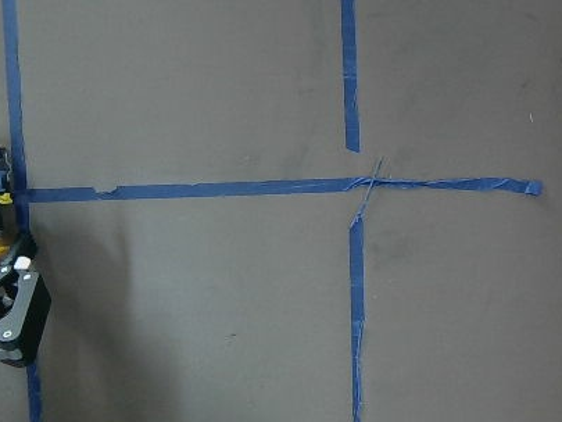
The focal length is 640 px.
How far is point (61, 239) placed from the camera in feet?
1.589

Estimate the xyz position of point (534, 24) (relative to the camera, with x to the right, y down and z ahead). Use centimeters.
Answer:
(17.8, -13.1, 44.2)

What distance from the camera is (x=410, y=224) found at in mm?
461

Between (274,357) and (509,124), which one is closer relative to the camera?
(509,124)

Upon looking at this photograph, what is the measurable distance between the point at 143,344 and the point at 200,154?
0.483 feet

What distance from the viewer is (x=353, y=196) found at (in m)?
0.463

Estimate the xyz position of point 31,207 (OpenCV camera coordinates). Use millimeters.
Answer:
(-182, -3, 484)

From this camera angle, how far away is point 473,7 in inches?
17.49

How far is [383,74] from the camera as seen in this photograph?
1.488 feet

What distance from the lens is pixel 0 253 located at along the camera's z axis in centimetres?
46.3

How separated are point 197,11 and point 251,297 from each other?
8.20 inches

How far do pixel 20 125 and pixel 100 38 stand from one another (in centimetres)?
8.6

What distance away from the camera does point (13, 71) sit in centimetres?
47.7

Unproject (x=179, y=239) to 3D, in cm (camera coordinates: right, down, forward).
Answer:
(-7.3, 2.1, 47.6)

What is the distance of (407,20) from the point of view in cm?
44.9

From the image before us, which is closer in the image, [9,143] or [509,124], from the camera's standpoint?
[509,124]

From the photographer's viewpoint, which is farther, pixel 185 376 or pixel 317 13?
pixel 185 376

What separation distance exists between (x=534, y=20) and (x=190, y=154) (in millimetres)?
262

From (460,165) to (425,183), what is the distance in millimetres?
28

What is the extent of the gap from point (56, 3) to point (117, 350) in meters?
0.254

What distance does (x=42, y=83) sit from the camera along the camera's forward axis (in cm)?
47.6
